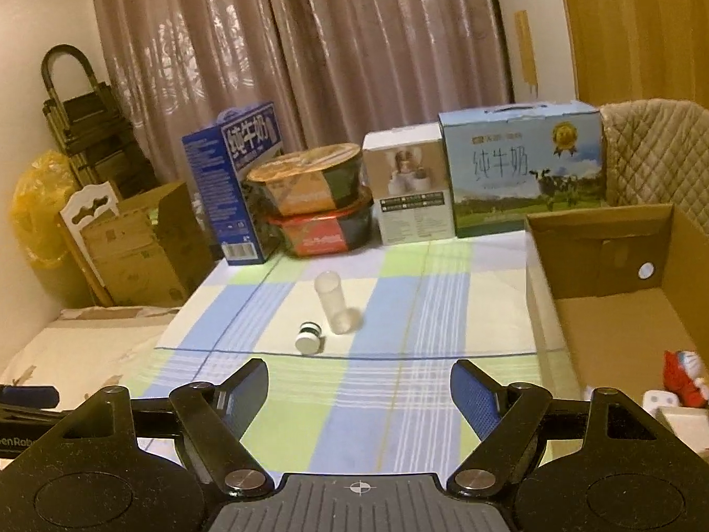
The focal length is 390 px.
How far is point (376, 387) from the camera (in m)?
0.441
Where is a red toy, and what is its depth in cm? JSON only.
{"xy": [683, 375], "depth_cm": 28.0}
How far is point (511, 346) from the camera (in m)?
0.442
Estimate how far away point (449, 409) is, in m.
0.390
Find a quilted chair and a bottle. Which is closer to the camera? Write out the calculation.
Quilted chair: at (676, 160), depth ≈ 58.8 cm
Bottle: at (309, 337), depth ≈ 50.0 cm
Depths: 50.0 < 58.8
Answer: bottle
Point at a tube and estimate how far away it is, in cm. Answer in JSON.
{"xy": [335, 301], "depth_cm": 51.2}
